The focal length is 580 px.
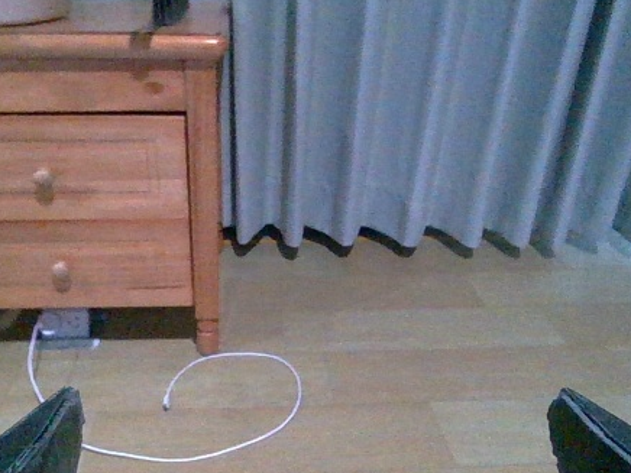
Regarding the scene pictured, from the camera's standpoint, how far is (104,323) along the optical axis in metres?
1.022

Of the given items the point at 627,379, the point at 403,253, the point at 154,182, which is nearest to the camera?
the point at 154,182

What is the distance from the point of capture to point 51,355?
0.925 metres

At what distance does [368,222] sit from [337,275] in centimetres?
12.9

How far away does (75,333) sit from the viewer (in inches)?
37.70

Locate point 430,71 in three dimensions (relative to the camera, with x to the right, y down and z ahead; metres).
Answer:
(0.195, -0.282, 1.035)

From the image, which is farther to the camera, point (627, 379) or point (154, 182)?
point (627, 379)

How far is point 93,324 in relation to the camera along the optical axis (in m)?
1.016

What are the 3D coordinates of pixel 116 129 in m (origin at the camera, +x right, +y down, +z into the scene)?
(-0.266, -0.143, 0.761)

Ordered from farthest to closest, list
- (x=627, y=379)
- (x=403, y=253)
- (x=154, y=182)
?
1. (x=403, y=253)
2. (x=627, y=379)
3. (x=154, y=182)

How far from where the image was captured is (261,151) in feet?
3.597

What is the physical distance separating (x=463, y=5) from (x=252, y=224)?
539 millimetres

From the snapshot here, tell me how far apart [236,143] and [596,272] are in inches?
32.93

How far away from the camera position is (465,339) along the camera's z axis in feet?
3.484

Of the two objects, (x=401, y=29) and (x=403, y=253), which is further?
(x=403, y=253)

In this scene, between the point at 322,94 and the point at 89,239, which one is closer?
the point at 89,239

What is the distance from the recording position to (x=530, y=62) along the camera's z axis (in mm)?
1069

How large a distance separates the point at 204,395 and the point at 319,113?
0.558 meters

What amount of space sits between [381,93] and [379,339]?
44.6cm

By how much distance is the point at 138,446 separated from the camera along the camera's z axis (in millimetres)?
770

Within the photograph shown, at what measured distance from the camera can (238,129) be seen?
1061mm

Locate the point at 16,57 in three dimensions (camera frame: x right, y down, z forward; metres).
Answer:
(-0.371, -0.223, 0.700)

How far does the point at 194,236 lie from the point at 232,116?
0.319 meters
